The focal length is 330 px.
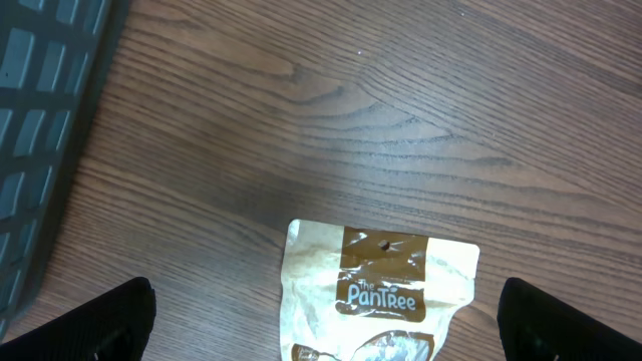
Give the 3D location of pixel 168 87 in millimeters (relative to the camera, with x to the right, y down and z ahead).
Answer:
(-113, -69, 238)

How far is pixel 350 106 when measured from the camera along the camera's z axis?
0.247 metres

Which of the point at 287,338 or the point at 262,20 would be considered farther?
the point at 287,338

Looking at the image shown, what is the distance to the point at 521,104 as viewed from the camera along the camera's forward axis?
0.827ft

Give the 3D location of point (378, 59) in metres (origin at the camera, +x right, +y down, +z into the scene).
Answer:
(0.043, -0.091, 0.242)

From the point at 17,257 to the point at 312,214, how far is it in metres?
0.190

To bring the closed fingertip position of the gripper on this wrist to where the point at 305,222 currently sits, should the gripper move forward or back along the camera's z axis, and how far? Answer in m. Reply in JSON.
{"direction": "forward", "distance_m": 0.163}

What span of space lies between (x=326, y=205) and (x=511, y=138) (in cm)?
15.5

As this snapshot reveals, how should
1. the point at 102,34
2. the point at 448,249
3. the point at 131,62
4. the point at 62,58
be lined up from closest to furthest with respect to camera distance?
the point at 62,58 → the point at 102,34 → the point at 131,62 → the point at 448,249

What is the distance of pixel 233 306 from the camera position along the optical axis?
0.875ft

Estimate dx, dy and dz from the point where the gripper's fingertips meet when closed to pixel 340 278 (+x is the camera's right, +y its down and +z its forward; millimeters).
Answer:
(17, 46, 172)

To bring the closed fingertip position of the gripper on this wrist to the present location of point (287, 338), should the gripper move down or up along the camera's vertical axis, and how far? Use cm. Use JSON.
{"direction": "down", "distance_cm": 9.8}

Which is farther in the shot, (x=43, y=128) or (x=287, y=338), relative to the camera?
(x=287, y=338)

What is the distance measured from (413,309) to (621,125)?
0.223 metres

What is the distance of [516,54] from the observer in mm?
246

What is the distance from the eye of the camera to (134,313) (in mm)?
78

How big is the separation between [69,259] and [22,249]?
0.193 ft

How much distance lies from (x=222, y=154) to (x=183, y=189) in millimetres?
41

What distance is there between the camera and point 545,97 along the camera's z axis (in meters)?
0.252

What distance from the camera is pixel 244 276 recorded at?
263 millimetres

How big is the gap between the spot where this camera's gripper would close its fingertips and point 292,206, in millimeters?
163

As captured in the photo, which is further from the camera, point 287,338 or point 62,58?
point 287,338

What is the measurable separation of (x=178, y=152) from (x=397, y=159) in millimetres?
168

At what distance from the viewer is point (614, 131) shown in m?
0.259

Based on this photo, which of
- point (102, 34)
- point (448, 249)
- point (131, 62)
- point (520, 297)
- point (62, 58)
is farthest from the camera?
point (448, 249)

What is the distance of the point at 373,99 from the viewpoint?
247 mm

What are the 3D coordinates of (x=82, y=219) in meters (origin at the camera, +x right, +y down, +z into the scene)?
(-0.185, 0.029, 0.250)
